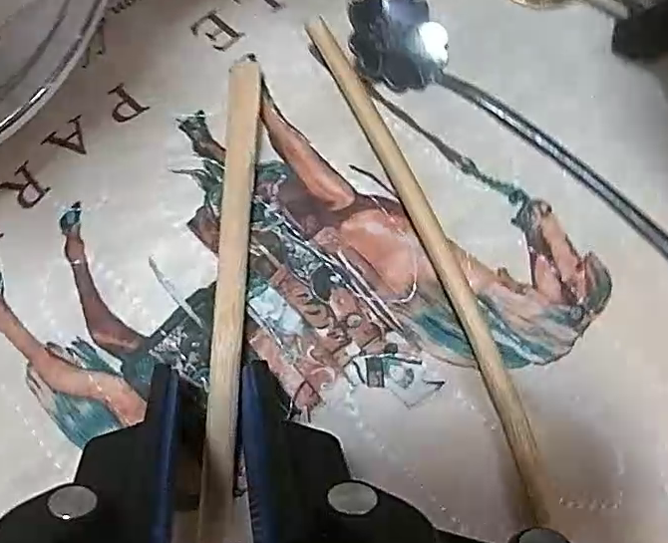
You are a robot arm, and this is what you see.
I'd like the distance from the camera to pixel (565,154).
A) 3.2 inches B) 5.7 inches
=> B
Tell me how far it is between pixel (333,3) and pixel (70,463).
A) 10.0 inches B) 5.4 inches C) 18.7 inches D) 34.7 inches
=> B
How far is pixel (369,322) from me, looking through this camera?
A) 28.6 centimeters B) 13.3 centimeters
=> B
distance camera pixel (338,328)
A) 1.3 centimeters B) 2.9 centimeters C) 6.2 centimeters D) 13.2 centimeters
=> D
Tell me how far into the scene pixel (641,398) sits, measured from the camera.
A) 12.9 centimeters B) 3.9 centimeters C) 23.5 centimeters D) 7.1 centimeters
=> A
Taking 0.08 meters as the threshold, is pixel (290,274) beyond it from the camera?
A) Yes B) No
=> A
